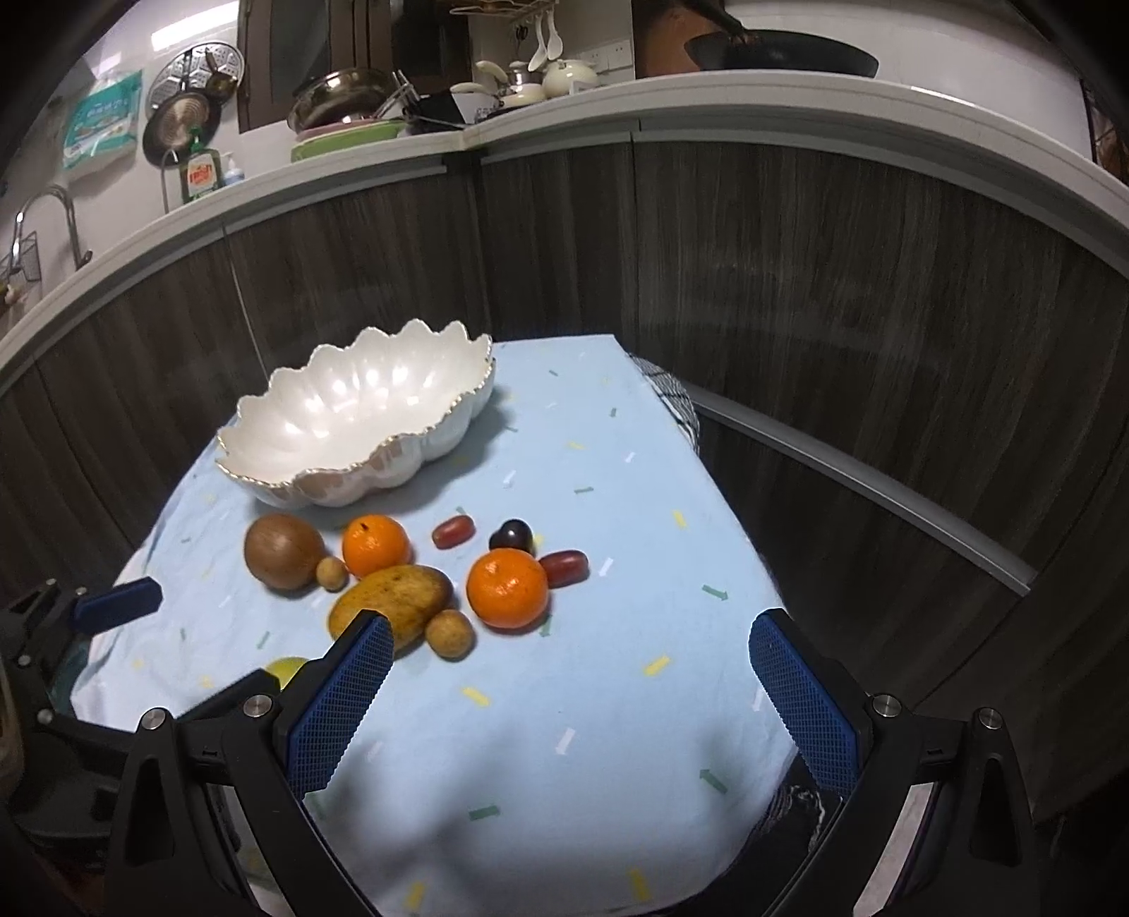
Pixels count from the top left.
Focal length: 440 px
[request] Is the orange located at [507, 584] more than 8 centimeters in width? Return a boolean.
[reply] false
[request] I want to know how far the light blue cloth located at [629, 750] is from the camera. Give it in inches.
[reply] 6.8 inches
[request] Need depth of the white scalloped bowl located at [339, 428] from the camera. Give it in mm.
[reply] 418 millimeters
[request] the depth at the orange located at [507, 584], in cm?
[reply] 21.7 centimeters
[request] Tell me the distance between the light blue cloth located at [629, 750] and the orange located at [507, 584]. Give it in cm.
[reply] 10.2 centimeters
